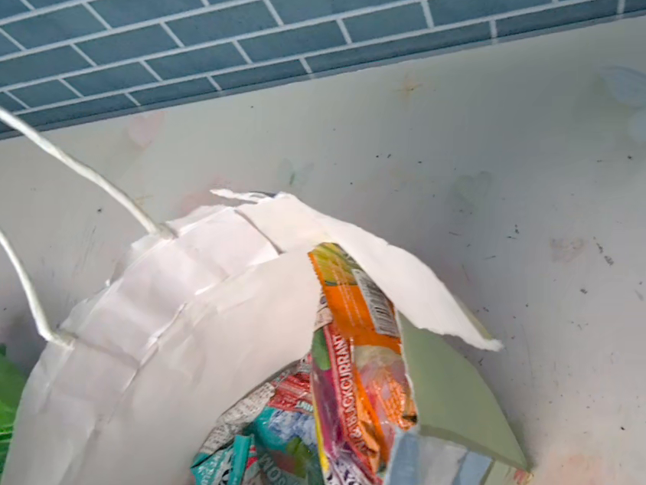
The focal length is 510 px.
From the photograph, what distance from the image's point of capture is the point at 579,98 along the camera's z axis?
18.75 inches

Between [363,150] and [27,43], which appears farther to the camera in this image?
[27,43]

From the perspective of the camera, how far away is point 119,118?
0.715 m

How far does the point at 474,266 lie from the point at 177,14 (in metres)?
0.403

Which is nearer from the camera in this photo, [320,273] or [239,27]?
[320,273]

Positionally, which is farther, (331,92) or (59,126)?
(59,126)

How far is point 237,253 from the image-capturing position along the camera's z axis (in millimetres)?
270

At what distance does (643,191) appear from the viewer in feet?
1.383

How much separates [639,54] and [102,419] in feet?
1.703

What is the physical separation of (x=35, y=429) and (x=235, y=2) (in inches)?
17.65

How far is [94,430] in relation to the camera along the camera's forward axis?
27.3 centimetres

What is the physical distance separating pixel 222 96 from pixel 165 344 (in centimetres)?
44.7

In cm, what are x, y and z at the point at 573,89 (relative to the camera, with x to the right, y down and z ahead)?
(24.2, -13.6, 48.2)

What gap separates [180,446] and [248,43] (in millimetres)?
436

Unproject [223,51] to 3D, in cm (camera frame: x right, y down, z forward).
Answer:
(-11.0, -20.2, 63.7)

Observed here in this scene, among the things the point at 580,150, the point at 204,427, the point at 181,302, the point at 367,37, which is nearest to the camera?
the point at 181,302

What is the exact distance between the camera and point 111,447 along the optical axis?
285 mm

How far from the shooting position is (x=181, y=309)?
0.288 m

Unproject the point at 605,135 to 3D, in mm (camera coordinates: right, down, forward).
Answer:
(260, -91, 453)

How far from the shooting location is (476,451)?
22.5 centimetres

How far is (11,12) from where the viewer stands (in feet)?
2.049

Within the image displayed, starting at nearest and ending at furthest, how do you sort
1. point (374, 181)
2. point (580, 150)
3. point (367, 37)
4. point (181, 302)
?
point (181, 302), point (580, 150), point (374, 181), point (367, 37)

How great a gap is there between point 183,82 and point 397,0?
11.65 inches
